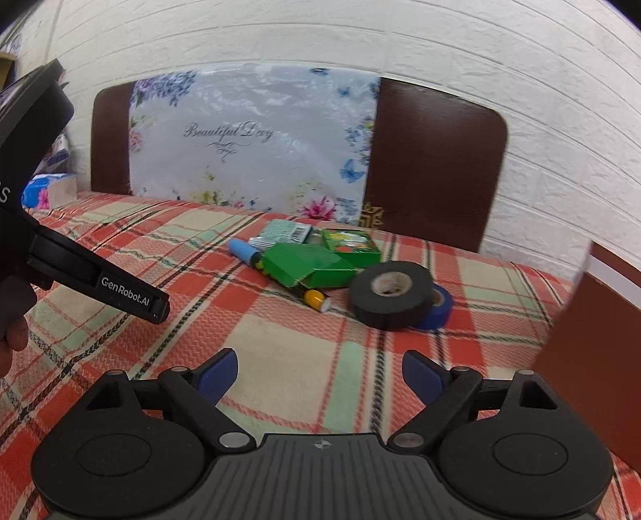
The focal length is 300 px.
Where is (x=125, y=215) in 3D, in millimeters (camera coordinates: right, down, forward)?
(-300, -100, 367)

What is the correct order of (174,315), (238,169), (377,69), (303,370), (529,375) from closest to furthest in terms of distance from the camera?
(529,375), (303,370), (174,315), (377,69), (238,169)

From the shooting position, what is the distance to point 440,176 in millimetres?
385

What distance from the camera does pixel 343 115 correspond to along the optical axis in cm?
37.3

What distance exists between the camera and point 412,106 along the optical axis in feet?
1.148

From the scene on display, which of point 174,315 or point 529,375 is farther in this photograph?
point 174,315

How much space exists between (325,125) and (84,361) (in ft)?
1.309

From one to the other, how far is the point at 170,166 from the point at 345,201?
0.317 meters

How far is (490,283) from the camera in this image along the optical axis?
1.026ft

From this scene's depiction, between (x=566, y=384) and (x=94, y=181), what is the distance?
839 mm

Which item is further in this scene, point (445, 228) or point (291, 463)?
point (445, 228)

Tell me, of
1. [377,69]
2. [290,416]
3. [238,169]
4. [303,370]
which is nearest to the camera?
[290,416]

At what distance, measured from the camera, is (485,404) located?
0.080 m

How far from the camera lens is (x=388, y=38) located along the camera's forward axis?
0.320m

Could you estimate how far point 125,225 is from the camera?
12.88 inches

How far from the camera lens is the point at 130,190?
19.20 inches

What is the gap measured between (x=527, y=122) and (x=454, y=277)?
29.2 centimetres

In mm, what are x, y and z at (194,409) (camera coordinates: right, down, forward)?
(-33, 32, 66)

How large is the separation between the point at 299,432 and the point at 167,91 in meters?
0.545

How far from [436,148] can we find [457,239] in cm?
13.9

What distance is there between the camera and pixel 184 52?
1.204 ft

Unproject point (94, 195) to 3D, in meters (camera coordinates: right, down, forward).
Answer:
(-0.481, -0.181, 0.465)

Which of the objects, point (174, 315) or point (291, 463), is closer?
point (291, 463)
